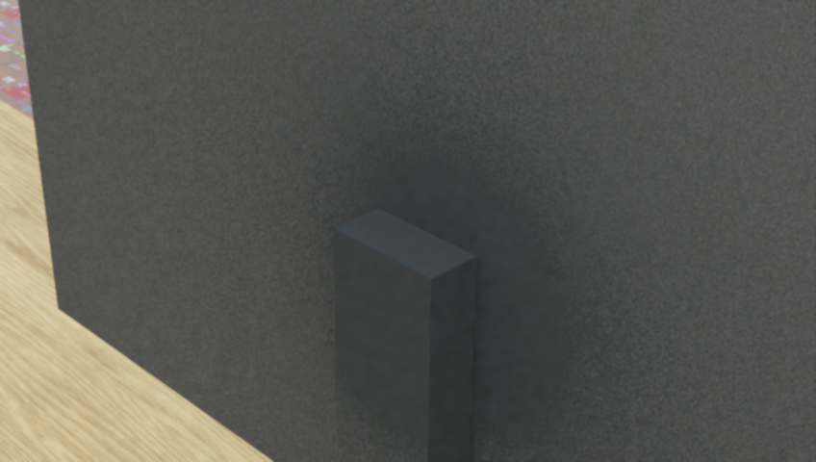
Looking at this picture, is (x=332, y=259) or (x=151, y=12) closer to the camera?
(x=332, y=259)

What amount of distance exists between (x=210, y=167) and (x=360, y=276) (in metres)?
0.136

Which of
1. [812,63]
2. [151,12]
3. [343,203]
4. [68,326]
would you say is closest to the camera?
[812,63]

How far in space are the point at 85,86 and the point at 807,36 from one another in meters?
0.422

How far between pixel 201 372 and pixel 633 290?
1.021ft

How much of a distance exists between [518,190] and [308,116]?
0.118m

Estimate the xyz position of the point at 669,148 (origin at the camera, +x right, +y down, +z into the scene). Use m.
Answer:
(0.085, -0.027, 0.445)

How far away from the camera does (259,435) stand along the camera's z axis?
0.698 m

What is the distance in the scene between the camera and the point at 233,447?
876 millimetres

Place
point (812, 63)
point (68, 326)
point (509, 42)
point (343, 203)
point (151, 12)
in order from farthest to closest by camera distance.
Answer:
point (68, 326) → point (151, 12) → point (343, 203) → point (509, 42) → point (812, 63)

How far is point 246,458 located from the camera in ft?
2.842

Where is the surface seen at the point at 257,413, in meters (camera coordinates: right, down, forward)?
(-0.076, 0.092, 0.692)

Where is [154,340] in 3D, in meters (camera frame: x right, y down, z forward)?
(-0.138, 0.059, 0.746)

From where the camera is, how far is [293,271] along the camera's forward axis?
2.056 ft

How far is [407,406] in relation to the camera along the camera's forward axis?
1.807ft

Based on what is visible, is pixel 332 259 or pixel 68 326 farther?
pixel 68 326

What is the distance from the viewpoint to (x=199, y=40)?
24.38 inches

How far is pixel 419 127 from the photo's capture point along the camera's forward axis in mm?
530

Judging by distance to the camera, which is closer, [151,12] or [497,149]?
[497,149]

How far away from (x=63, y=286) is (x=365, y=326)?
31.4 cm

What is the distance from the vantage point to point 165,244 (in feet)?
2.306

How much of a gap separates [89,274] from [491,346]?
0.318m

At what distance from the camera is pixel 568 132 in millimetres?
474
